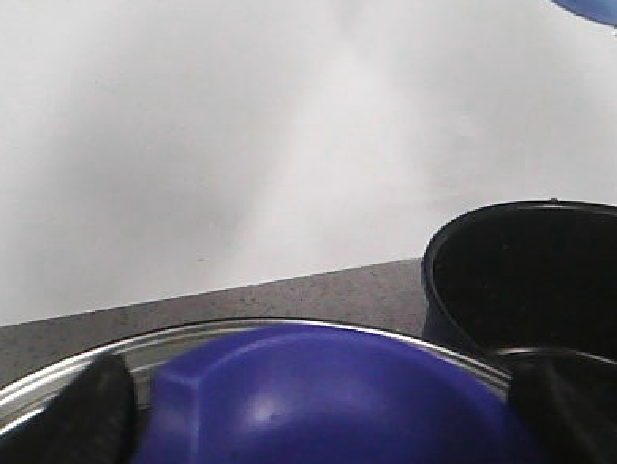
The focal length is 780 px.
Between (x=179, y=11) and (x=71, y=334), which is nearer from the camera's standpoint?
(x=179, y=11)

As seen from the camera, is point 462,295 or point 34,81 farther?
point 34,81

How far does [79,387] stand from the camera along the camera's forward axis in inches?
3.59

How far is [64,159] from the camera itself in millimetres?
451

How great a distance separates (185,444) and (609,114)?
0.604m

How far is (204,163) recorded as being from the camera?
49.1 centimetres

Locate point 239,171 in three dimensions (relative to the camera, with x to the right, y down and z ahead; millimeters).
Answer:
(-45, -39, 505)

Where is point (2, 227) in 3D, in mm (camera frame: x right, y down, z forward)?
(-176, -3, 455)

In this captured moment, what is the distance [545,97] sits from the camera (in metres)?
0.586

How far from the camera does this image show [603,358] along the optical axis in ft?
1.349

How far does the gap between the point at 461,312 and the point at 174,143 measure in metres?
0.206

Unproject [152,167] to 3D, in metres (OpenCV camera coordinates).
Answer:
(-0.095, -0.040, 0.477)

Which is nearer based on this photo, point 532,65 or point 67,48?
point 67,48

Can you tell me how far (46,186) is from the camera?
0.454 m

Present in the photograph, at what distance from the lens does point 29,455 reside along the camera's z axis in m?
0.081

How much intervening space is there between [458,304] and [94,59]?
23.7 cm

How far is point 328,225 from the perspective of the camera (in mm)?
558

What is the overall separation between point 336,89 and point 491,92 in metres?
0.128

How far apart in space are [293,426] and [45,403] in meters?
0.138

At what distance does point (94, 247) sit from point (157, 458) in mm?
415

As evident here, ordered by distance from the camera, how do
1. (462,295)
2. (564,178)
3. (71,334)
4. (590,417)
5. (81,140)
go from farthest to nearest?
(564,178), (71,334), (81,140), (462,295), (590,417)

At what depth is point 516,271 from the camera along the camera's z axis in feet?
1.293

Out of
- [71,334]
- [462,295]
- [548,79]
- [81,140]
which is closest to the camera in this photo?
[462,295]
